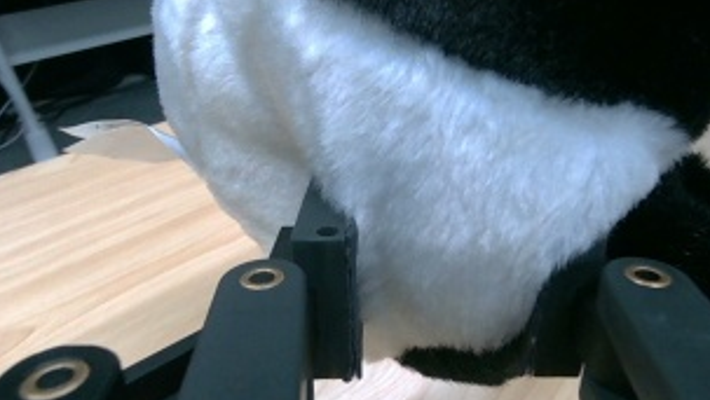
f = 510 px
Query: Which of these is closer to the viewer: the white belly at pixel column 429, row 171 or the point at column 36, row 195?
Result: The white belly at pixel column 429, row 171
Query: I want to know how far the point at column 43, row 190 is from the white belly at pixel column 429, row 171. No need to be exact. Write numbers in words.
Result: Three hundred ninety-three millimetres
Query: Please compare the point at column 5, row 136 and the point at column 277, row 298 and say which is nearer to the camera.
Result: The point at column 277, row 298
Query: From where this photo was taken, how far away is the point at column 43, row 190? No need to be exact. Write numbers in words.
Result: Three hundred ninety-three millimetres
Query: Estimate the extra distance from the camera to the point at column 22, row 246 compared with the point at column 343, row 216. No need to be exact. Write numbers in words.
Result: Two hundred fifty-one millimetres
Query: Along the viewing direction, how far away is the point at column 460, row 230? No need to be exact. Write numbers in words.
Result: Eighty-two millimetres
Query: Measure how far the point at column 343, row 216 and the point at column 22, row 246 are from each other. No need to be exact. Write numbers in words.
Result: Three hundred twenty-eight millimetres
